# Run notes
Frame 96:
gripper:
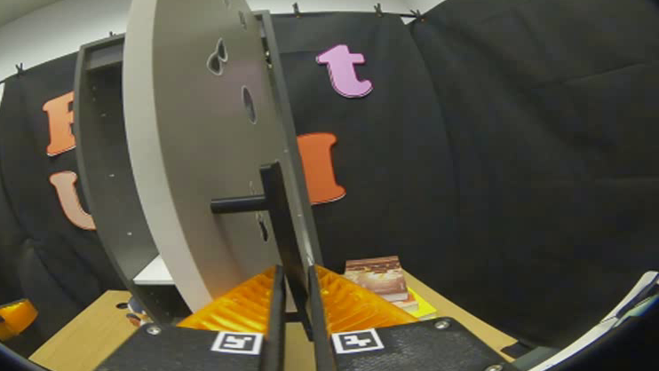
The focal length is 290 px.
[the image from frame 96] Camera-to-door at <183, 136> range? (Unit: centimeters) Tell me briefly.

About 9.4 cm from the camera.

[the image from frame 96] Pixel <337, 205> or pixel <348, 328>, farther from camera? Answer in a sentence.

Pixel <337, 205> is further away.

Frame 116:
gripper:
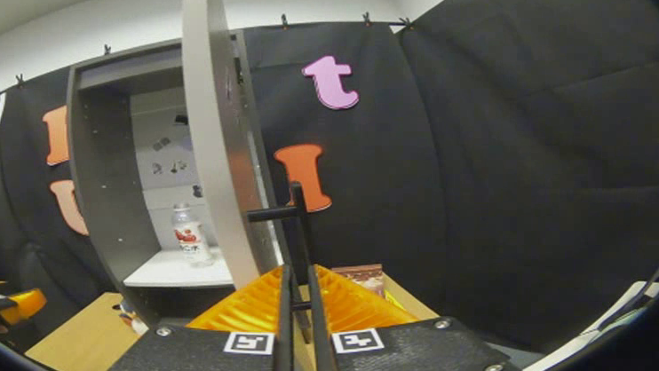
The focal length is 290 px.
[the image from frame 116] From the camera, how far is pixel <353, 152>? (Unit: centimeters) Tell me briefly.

Roughly 115.3 cm.

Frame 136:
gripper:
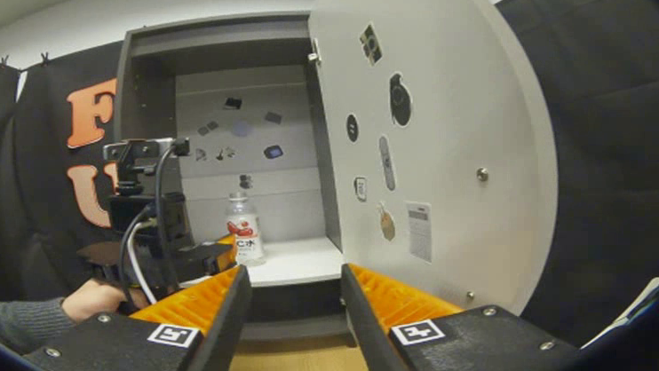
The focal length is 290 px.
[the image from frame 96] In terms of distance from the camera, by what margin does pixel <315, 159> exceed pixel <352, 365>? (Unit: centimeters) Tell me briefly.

About 100.7 cm.

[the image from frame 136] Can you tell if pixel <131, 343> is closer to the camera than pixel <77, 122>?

yes

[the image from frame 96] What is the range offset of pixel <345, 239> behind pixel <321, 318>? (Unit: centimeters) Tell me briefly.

Approximately 103.0 cm.

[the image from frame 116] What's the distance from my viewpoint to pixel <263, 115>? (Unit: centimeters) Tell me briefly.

Estimated at 108.1 cm.

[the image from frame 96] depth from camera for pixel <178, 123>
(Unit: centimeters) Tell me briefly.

9.1 cm.

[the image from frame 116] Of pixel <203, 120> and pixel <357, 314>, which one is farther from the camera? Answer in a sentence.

Pixel <203, 120> is farther.

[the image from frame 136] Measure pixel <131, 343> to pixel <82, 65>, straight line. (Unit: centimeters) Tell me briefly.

127.6 cm or so.

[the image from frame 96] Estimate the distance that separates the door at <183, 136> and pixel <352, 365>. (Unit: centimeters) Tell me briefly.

Roughly 10.1 cm.

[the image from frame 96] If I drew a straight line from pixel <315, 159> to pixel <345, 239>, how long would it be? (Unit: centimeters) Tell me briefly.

Straight line: 38.0 cm.

